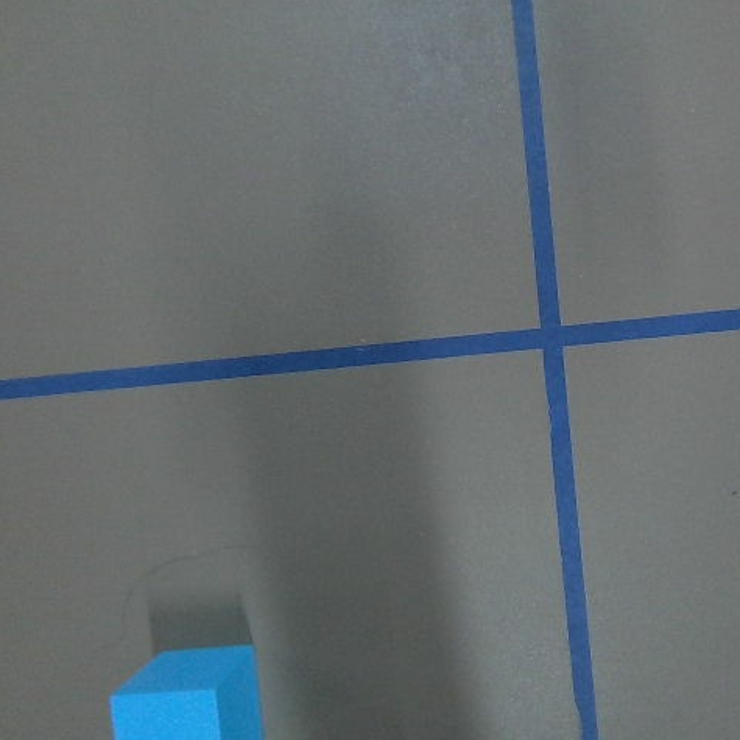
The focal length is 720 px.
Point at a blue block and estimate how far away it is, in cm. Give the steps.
Position in the image: (192, 694)
Edge pixels: (114, 693), (257, 693)
Size in pixels = 257 − 114 = 143 px
Actual size ≈ 6.6 cm
Depth = focal length × actual size / size in pixels = 720 × 6.6 / 143 = 33.2 cm
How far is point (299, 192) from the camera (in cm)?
36.8
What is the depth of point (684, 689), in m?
0.36
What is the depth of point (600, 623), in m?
0.36
